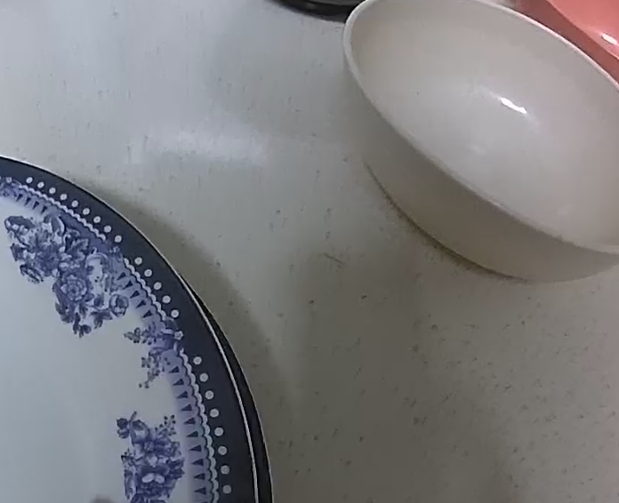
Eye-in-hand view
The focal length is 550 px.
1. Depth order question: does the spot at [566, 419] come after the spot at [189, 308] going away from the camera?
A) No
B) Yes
B) Yes
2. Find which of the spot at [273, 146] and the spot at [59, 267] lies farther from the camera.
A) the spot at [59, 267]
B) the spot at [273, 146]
B) the spot at [273, 146]
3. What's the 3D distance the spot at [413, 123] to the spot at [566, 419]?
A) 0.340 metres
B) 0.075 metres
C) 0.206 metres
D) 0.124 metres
D) 0.124 metres
